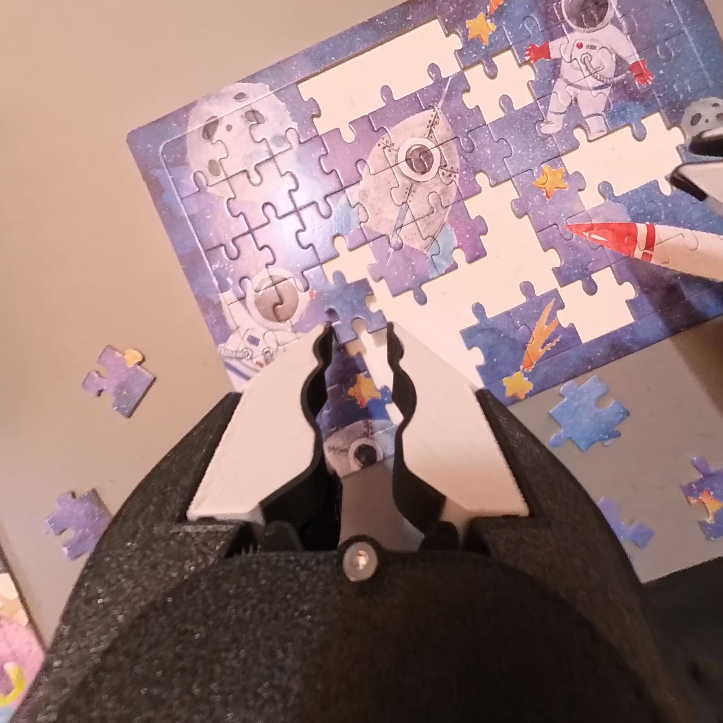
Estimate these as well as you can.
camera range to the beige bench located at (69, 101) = 172 mm
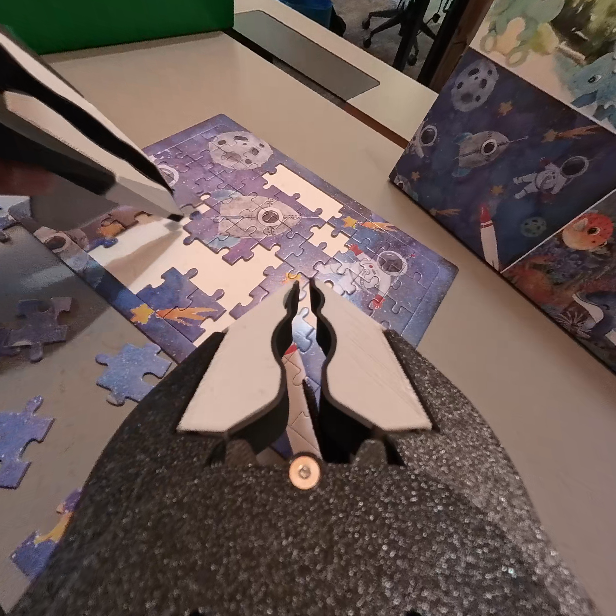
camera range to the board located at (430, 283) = 228 mm
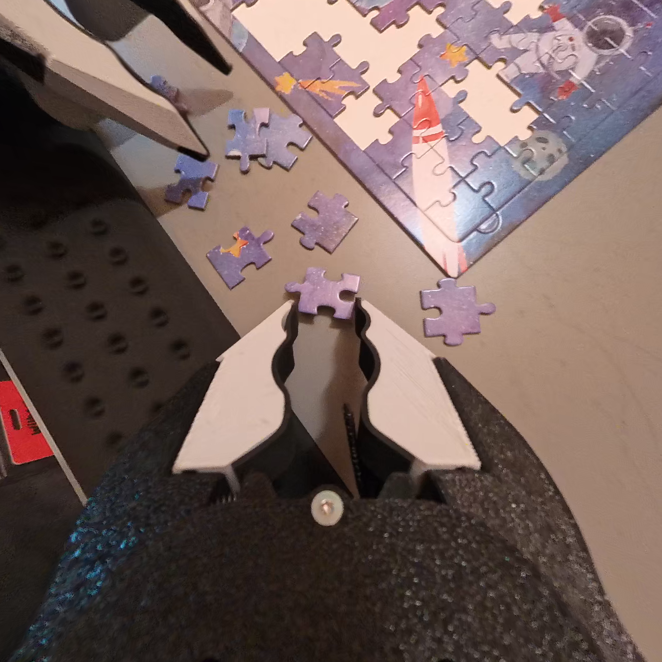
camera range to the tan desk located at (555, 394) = 152 mm
